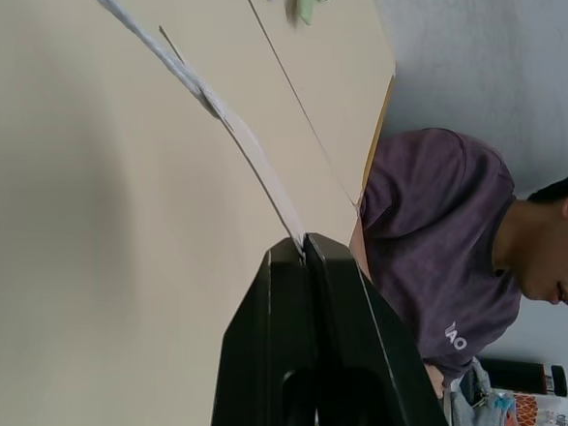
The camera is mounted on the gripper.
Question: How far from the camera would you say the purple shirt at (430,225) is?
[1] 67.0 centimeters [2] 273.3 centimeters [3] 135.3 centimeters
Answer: [1] 67.0 centimeters

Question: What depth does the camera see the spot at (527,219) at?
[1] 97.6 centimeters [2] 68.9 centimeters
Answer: [2] 68.9 centimeters

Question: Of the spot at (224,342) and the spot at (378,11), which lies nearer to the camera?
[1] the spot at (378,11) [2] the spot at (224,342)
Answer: [2] the spot at (224,342)

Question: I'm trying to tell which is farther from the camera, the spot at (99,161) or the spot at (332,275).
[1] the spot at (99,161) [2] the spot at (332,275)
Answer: [1] the spot at (99,161)

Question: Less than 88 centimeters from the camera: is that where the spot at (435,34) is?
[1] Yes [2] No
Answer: [1] Yes

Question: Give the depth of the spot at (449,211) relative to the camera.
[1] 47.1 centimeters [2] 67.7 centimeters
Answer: [2] 67.7 centimeters

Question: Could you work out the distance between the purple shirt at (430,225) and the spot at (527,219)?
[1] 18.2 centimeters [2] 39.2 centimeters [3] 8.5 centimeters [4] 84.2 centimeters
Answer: [1] 18.2 centimeters

